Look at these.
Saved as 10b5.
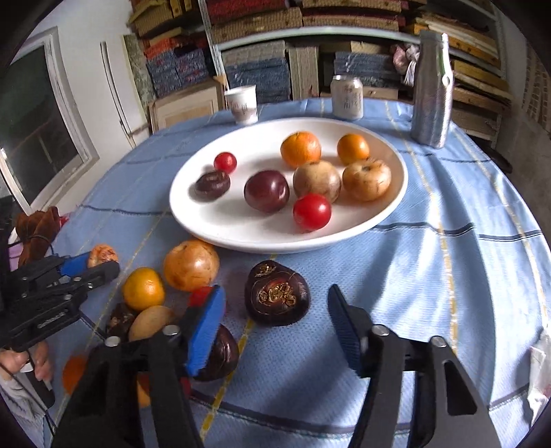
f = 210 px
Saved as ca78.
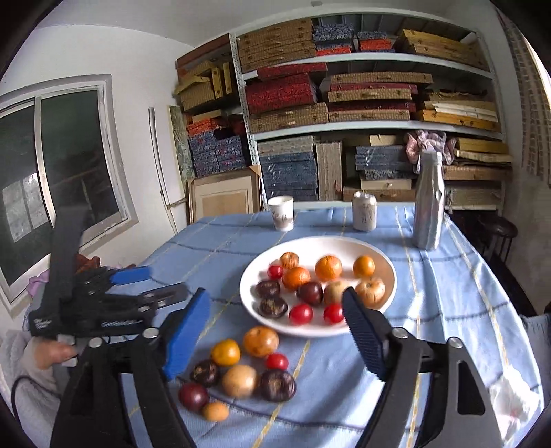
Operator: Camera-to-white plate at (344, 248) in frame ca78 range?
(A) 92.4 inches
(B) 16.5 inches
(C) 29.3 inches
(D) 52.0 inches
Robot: (B)
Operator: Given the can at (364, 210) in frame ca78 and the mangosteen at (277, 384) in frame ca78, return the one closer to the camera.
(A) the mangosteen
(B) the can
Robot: (A)
